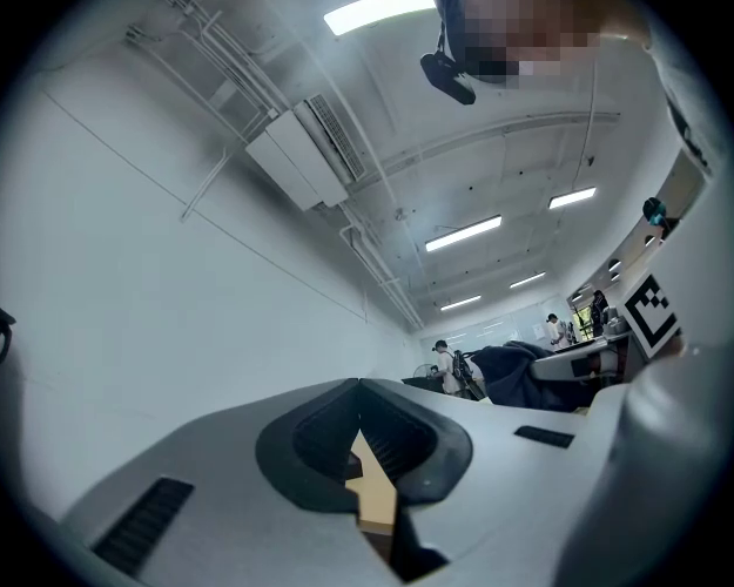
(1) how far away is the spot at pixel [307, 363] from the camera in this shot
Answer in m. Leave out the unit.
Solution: 1.41
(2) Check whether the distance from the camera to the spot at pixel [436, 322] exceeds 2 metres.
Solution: yes
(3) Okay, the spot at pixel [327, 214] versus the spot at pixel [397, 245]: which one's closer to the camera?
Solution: spot at pixel [327, 214]
